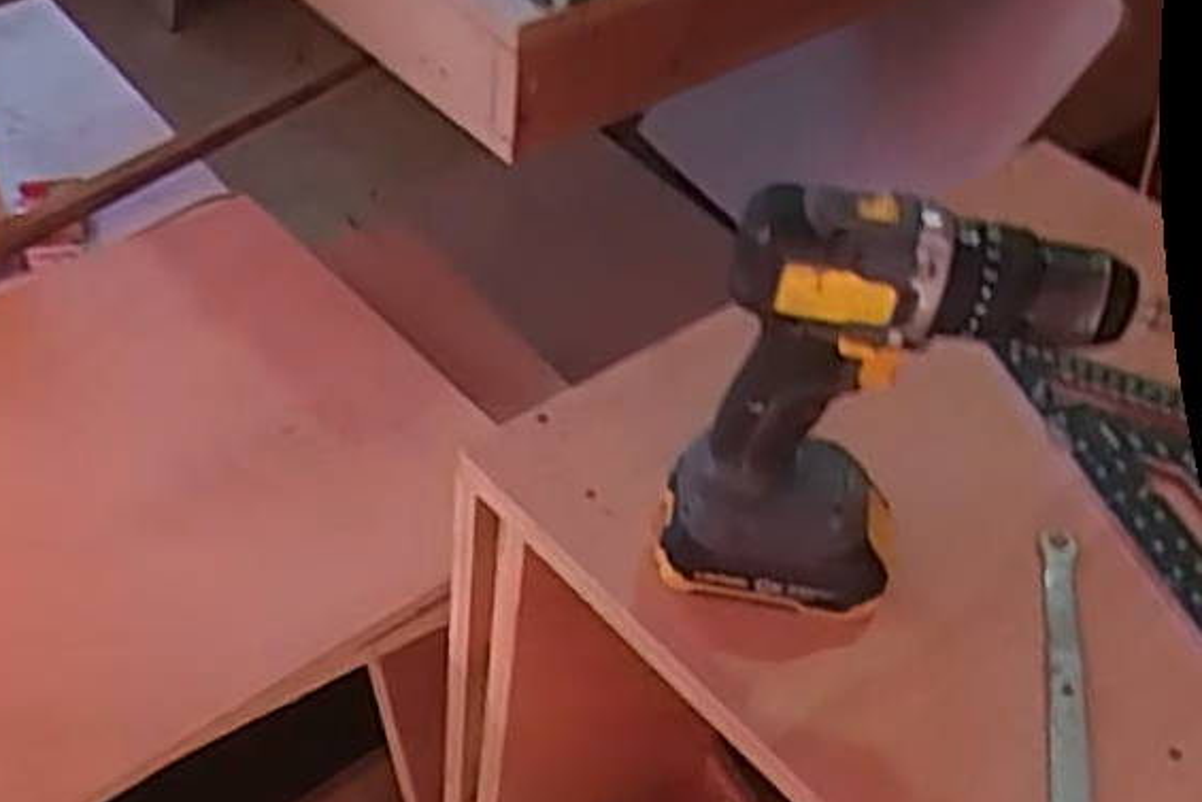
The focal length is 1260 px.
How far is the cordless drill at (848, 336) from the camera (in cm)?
58.3
